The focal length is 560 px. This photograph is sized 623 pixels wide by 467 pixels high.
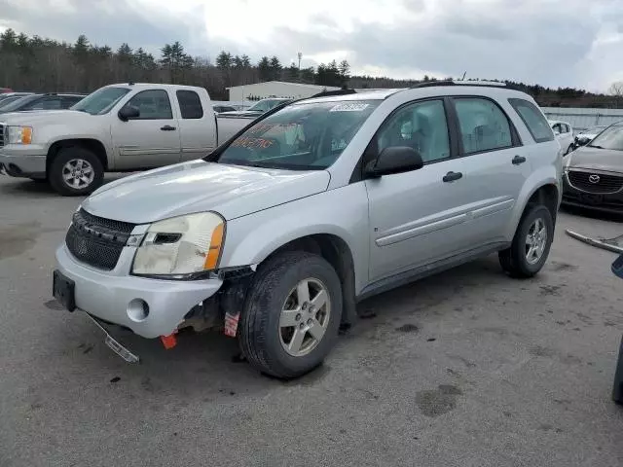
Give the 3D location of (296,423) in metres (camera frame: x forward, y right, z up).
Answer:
(2.92, -0.08, -1.00)

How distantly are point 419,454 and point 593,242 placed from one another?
5545mm

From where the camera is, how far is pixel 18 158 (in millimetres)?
8828

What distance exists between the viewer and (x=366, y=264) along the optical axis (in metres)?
3.75

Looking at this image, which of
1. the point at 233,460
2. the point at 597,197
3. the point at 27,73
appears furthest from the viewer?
the point at 27,73

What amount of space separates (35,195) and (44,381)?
23.2ft

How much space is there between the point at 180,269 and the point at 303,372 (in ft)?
3.26

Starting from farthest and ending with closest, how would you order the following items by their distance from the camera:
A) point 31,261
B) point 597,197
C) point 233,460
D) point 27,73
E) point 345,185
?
point 27,73, point 597,197, point 31,261, point 345,185, point 233,460

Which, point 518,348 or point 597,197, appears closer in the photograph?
point 518,348

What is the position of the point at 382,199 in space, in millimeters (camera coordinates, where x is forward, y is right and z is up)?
(3768, 477, 227)

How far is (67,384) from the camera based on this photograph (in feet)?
10.6

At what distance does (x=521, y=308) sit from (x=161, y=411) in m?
3.07

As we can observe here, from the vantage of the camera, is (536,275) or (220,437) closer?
(220,437)

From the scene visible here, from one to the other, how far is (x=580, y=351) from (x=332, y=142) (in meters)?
2.26

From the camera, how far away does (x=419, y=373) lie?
3488mm

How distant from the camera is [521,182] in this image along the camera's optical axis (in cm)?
503

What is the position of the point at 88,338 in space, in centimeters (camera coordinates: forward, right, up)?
(388, -155, -73)

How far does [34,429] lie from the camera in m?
2.80

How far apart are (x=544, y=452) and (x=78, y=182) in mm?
8577

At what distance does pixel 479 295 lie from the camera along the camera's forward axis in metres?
4.98

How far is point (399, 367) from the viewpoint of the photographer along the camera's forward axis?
3.56 m

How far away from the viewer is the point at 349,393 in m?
3.23
